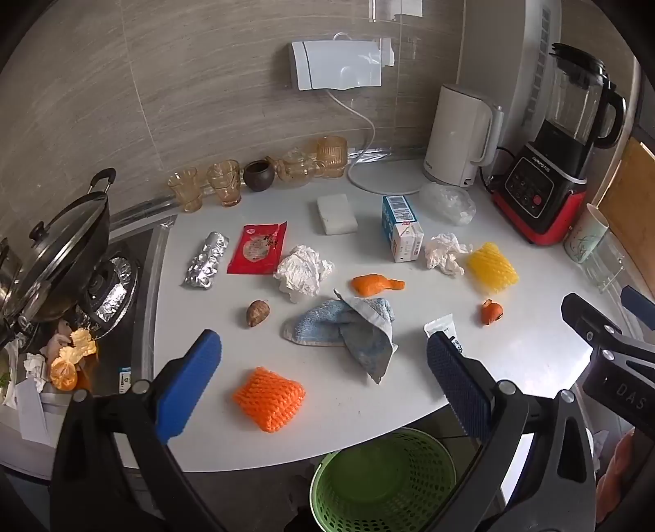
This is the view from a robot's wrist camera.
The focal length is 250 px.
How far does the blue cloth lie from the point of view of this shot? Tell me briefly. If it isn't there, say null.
About 12.8 inches.
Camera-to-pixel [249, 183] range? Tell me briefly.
About 21.2 inches.
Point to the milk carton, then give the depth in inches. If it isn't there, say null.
[402, 227], 14.9 inches
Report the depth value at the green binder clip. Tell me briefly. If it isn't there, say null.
null
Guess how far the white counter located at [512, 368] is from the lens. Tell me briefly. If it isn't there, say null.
Close to 11.0 inches.
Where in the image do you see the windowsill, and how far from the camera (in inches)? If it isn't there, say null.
null
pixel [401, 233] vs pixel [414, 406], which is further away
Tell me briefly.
I think pixel [401, 233].
